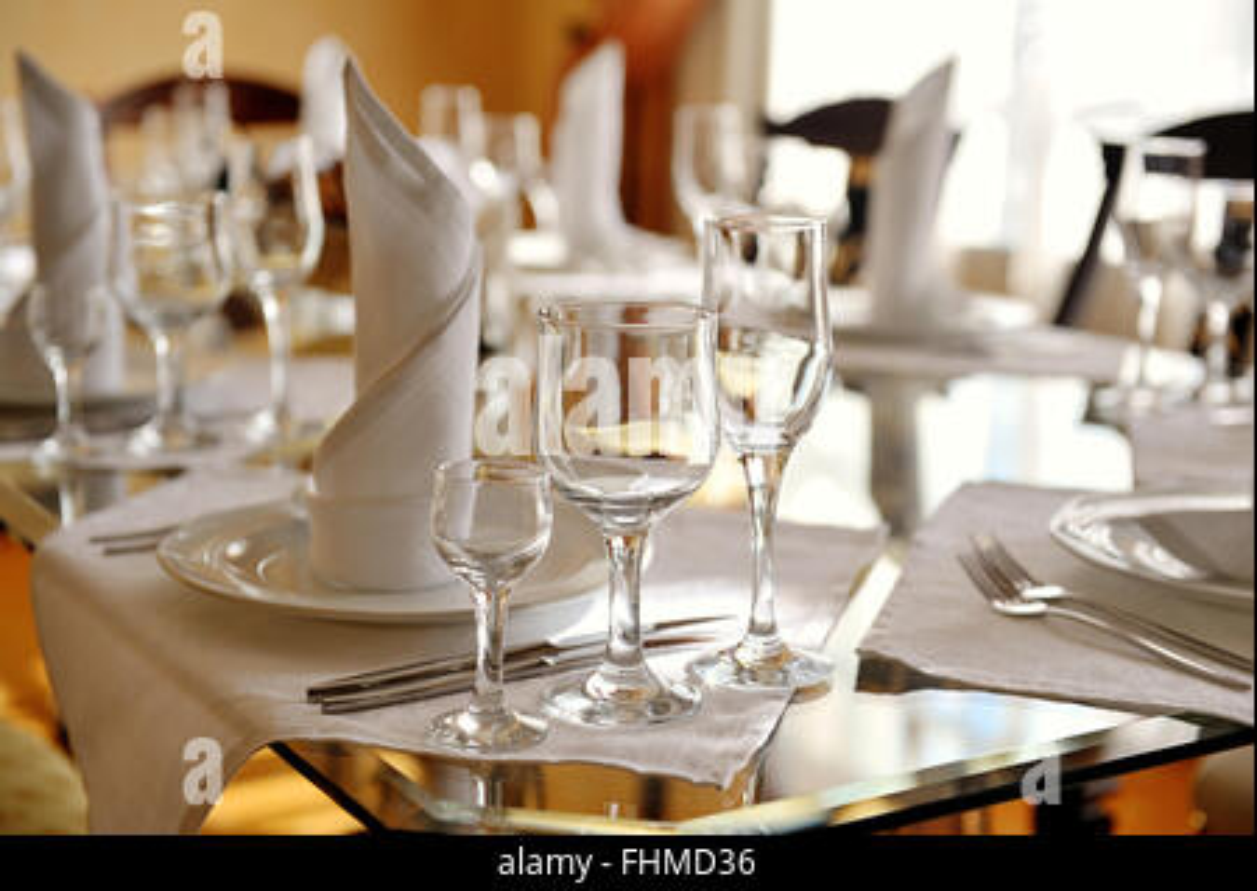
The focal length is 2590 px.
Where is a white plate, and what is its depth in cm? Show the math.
Pixel: (291, 582)
Endpoints: (157, 560), (604, 582)
Span in the image = √((604 − 157)² + (582 − 560)²) = 448 px
Actual span ≈ 20.4 cm
Depth = focal length × actual span ÷ span in the image = 2590 × 20.4 ÷ 448 = 117.9 cm
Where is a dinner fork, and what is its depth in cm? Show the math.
Pixel: (1101, 610)
Endpoints: (973, 546), (1250, 671)
Span in the image = √((1250 − 973)² + (671 − 546)²) = 304 px
Actual span ≈ 14.4 cm
Depth = focal length × actual span ÷ span in the image = 2590 × 14.4 ÷ 304 = 122.7 cm
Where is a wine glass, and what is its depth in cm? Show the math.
Pixel: (769, 409)
Endpoints: (763, 213), (763, 688)
Span in the image = 688 − 213 = 475 px
Actual span ≈ 19.6 cm
Depth = focal length × actual span ÷ span in the image = 2590 × 19.6 ÷ 475 = 106.9 cm
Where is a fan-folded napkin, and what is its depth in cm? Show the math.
Pixel: (398, 356)
Endpoints: (353, 65), (381, 585)
Span in the image = √((381 − 353)² + (585 − 65)²) = 521 px
Actual span ≈ 23.2 cm
Depth = focal length × actual span ÷ span in the image = 2590 × 23.2 ÷ 521 = 115.3 cm
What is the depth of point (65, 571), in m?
1.21
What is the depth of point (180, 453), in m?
1.45
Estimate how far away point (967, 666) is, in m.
1.09
